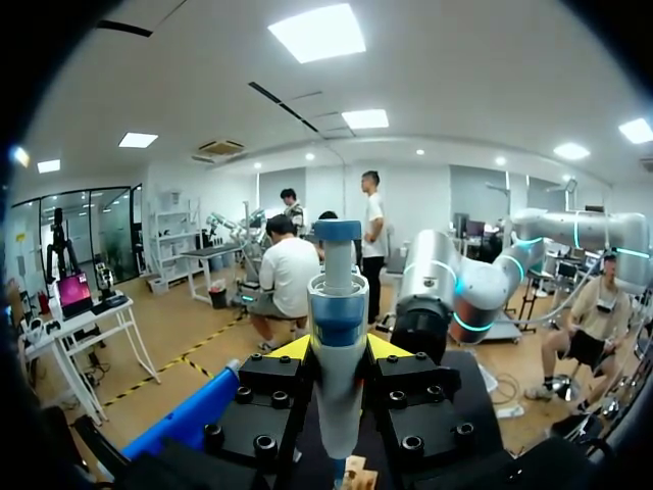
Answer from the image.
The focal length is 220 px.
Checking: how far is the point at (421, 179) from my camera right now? Roughly 471.0 centimetres.
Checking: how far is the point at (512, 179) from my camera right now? Roughly 399.8 centimetres.
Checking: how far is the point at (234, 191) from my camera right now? Roughly 546.8 centimetres.
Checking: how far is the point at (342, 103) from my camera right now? Roughly 220.6 centimetres.
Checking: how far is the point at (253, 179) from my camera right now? Roughly 617.0 centimetres.
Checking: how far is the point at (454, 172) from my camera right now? Roughly 448.9 centimetres.
